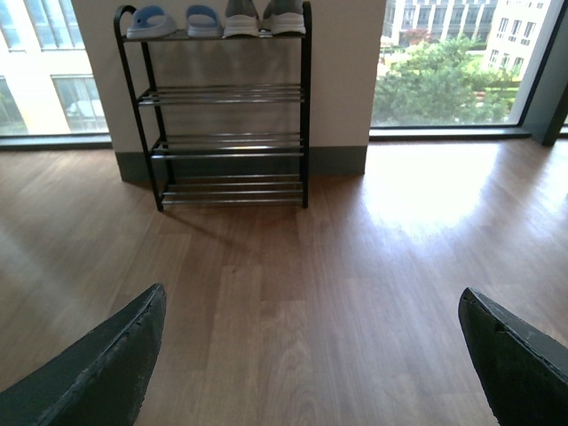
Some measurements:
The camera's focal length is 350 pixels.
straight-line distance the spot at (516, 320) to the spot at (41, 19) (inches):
71.0
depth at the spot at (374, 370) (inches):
25.9
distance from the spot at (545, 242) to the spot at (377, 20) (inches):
31.3
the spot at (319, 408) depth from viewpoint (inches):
23.7
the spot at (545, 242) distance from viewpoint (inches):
38.2
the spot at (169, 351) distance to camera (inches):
27.5
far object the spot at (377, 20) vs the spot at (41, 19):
spot at (41, 19)
